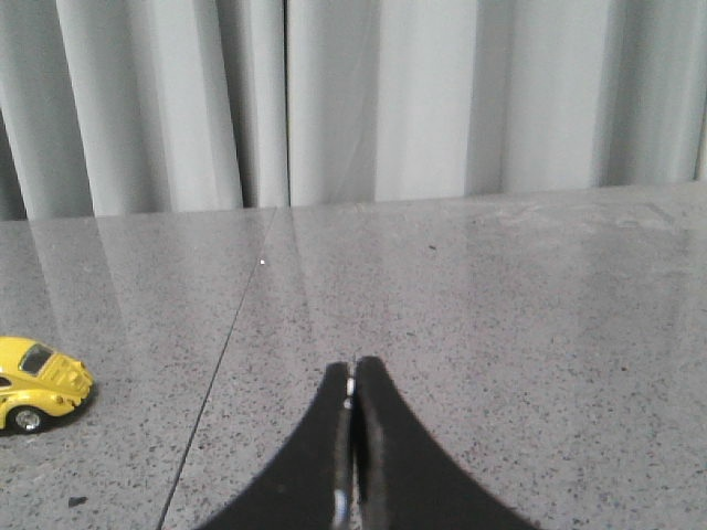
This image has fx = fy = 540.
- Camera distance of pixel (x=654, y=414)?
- Approximately 10.7 inches.
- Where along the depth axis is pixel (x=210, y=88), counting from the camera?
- Close to 25.3 inches.
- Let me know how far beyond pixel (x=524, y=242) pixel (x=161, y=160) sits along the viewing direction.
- Around 6.8 inches deeper.
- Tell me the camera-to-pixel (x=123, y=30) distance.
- I'd estimate 25.4 inches.
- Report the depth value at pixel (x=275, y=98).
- Somewhere near 25.6 inches.
